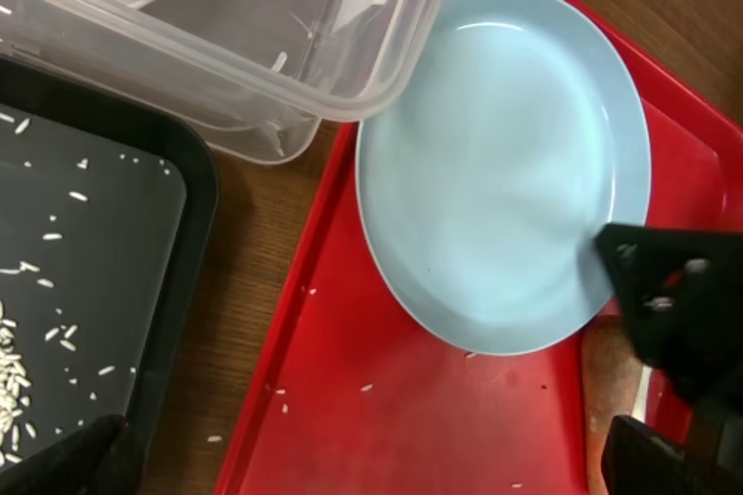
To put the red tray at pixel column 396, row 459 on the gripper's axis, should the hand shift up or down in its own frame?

down

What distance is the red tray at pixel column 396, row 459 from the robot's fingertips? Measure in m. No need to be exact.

0.18

